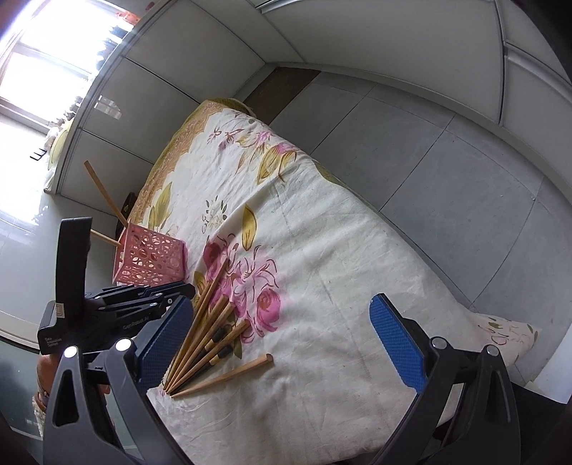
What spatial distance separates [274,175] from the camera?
0.787 feet

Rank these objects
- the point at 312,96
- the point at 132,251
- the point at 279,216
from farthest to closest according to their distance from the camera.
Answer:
the point at 312,96 → the point at 132,251 → the point at 279,216

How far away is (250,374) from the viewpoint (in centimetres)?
18.7

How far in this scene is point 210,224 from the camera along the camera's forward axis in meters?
0.30

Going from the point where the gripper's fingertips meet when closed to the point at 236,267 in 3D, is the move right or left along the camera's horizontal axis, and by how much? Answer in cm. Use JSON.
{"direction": "left", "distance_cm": 5.2}

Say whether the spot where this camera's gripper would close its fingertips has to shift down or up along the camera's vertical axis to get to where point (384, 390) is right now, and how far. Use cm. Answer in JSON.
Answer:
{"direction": "down", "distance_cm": 6.9}

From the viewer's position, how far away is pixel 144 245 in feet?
0.90

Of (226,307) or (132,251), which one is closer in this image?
(226,307)

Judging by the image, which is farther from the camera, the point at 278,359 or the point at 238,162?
the point at 238,162

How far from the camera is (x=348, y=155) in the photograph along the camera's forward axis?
57.1cm

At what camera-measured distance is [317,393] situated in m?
0.14

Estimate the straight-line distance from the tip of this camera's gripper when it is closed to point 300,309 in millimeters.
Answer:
55

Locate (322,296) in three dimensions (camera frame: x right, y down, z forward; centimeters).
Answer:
(3.2, 4.7, 16.7)

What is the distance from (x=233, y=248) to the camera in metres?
0.25

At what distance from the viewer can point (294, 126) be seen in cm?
74.7

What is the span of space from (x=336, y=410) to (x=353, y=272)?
0.368 ft

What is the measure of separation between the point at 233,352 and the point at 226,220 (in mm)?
152

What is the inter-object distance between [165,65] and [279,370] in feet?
3.93

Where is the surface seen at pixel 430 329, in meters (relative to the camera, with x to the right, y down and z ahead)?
(0.096, 0.060, 0.110)

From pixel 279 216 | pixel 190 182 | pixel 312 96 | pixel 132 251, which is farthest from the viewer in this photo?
pixel 312 96

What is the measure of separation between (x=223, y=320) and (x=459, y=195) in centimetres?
51.0

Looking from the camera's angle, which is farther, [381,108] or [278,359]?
[381,108]

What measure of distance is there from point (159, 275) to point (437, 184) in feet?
1.88

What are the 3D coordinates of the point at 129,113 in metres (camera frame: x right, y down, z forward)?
(-0.740, -0.597, 0.753)

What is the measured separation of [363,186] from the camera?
52.2 centimetres

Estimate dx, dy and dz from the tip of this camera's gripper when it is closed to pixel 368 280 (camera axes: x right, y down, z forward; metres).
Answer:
(0.061, -0.005, 0.019)

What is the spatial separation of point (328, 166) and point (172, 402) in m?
0.67
